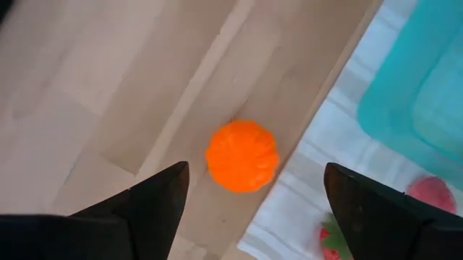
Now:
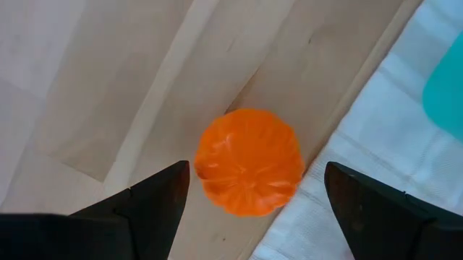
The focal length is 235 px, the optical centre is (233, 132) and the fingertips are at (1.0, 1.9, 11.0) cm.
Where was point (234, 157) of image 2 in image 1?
[234, 149]
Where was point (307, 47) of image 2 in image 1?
[282, 81]
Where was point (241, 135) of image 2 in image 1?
[238, 135]
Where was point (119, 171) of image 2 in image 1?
[148, 166]
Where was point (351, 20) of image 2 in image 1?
[308, 66]
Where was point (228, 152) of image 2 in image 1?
[230, 146]
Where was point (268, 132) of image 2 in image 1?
[256, 134]
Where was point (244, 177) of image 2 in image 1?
[240, 162]
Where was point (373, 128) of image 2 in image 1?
[327, 136]
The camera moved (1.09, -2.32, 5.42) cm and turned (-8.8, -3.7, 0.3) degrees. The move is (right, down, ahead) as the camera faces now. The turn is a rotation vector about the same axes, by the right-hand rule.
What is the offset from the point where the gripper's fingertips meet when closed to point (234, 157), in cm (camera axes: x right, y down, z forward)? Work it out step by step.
Match in image 1: (234, 149)
Lens distortion: small
Without the rotation = (234, 149) rotated by (8.8, 3.7, -0.3) degrees = (249, 113)
Shift in y = 113 - 157 = -44 px
Pixels from centre = 113 - 132 = -19 px
Depth = (focal length * move down - pixels from centre * move ahead) / shift = (235 * (-2.32) - (-19) * 5.42) / (-44) = (-545.2 - (-102.98)) / (-44) = -442.22 / (-44) = 10.1 cm
Right of the camera = (x - centre x) * depth / focal length = (234 - 233) * 10.1 / 235 = 0.0 cm
Down from the camera = (y - centre y) * depth / focal length = (157 - 132) * 10.1 / 235 = 1.1 cm
From the fingertips = (right, down, depth) - fingertips = (0.0, 1.1, 10.1) - (1.0, 1.9, 11.0) = (-1.0, -0.8, -0.9) cm
Between the fingers? maybe
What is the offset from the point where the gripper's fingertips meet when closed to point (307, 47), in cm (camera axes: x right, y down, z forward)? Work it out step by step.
Match in image 1: (282, 81)
Lens distortion: small
Without the rotation = (282, 81) rotated by (8.8, 3.7, -0.3) degrees = (300, 40)
Shift in x = 300 - 307 = -7 px, too small to triangulate
Estimated depth: about 12.0 cm
Right of the camera = (x - centre x) * depth / focal length = (307 - 233) * 12.0 / 235 = 3.8 cm
Down from the camera = (y - centre y) * depth / focal length = (47 - 132) * 12.0 / 235 = -4.3 cm
From the fingertips = (right, down, depth) - fingertips = (3.8, -4.3, 12.0) - (1.0, 1.9, 11.0) = (2.8, -6.2, 1.0) cm
Between the fingers? no
